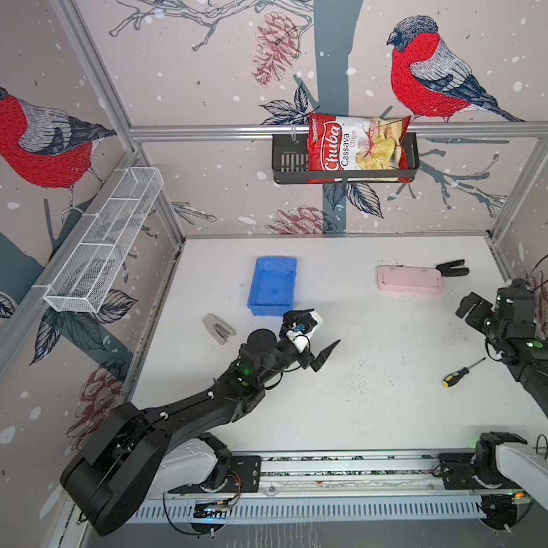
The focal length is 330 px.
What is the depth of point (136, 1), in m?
0.734
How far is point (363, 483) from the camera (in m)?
0.736
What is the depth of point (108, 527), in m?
0.406
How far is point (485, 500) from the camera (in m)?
0.717
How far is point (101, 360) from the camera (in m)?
0.854
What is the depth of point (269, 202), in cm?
117.4
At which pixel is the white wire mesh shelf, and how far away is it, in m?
(107, 232), 0.814 m
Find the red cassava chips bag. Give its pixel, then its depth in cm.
(338, 142), 88.5 cm
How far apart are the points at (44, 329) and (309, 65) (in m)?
0.852
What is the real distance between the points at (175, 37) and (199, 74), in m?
0.088
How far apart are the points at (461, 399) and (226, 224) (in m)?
0.947
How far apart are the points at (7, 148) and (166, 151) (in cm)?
43.0
